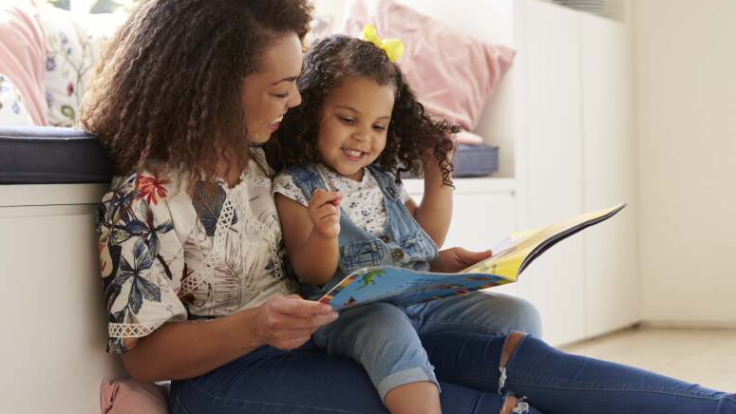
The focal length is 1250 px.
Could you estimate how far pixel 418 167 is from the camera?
2098 millimetres

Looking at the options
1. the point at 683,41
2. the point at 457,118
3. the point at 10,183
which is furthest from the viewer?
the point at 683,41

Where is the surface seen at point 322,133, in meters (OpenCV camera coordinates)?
(-0.07, -0.11, 1.96)

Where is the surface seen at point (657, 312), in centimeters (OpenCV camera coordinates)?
(96, 35, 422)

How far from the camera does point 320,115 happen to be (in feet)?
6.43

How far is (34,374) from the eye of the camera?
172 cm

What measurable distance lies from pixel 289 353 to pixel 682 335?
239 centimetres

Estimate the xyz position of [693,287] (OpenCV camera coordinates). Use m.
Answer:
(1.07, 0.26, 4.16)

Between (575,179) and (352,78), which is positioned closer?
(352,78)

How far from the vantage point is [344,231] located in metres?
1.96

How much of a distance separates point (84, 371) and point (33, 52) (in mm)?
1101

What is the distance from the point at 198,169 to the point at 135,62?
183 mm

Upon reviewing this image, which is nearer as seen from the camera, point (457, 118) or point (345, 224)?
point (345, 224)

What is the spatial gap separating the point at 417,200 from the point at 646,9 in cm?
170

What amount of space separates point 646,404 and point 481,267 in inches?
11.5

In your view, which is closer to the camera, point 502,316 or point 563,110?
point 502,316

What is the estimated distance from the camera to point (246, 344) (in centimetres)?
171

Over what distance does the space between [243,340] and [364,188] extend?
15.5 inches

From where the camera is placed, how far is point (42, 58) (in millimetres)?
2732

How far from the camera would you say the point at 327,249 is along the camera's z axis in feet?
5.85

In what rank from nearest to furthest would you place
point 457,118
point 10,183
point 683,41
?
1. point 10,183
2. point 457,118
3. point 683,41

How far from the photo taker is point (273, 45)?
183 centimetres

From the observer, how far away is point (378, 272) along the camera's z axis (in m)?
1.58
